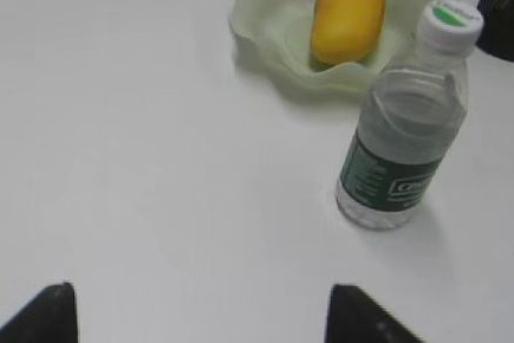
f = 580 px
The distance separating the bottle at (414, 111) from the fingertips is 26.5 cm.
